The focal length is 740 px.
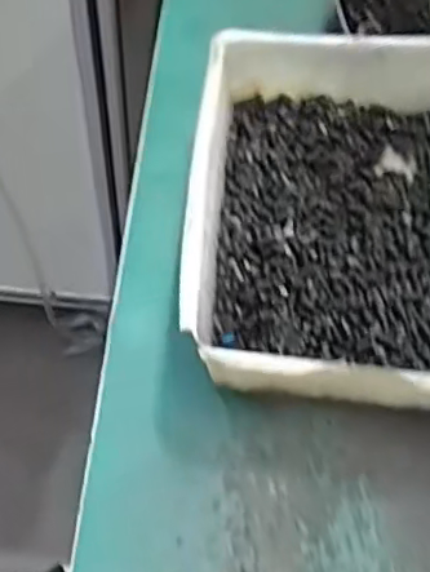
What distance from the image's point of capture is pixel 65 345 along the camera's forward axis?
1151mm

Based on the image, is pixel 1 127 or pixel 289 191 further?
pixel 1 127

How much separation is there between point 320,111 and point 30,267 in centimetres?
72.5

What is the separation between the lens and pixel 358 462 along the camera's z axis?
335 mm

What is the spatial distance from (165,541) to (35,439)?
937mm

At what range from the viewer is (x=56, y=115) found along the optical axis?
0.811 m

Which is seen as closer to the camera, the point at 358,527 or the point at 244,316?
the point at 358,527

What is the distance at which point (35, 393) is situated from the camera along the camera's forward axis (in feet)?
3.877

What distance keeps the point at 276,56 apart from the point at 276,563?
264mm

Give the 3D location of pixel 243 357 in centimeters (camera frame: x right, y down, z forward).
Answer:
(1.2, 2.9, 30.4)

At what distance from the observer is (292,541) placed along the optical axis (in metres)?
0.316

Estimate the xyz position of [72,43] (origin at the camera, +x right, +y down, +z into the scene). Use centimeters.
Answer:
(-13.7, -23.2, 72.8)

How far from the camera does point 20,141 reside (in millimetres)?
864

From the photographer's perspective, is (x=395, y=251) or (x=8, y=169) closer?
(x=395, y=251)

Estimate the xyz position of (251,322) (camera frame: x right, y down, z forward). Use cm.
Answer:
(1.7, 1.7, 35.2)

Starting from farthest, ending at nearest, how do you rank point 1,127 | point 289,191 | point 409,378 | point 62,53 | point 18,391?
1. point 18,391
2. point 1,127
3. point 62,53
4. point 289,191
5. point 409,378

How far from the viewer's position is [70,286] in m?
1.083

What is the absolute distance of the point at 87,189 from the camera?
0.913 metres

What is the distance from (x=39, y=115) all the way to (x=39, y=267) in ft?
0.986

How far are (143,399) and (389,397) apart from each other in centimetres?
11.1

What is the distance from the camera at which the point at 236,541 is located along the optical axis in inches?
12.40

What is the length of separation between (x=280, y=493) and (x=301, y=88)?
224 mm

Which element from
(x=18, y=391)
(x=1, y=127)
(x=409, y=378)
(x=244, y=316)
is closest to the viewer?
(x=409, y=378)
